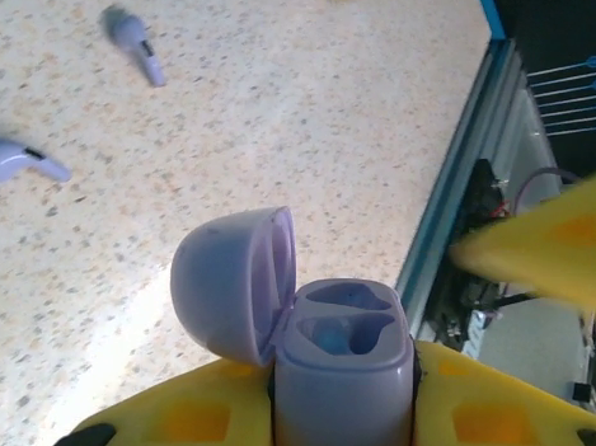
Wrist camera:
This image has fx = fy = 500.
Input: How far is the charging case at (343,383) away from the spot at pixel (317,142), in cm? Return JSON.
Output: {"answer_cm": 26.3}
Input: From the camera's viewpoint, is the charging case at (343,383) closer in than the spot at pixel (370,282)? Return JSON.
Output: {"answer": true}
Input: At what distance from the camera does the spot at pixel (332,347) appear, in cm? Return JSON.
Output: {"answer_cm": 8.3}
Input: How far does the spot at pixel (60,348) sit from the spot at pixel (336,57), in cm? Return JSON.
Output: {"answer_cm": 24.2}
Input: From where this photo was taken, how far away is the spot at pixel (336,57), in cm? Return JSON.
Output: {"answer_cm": 33.7}
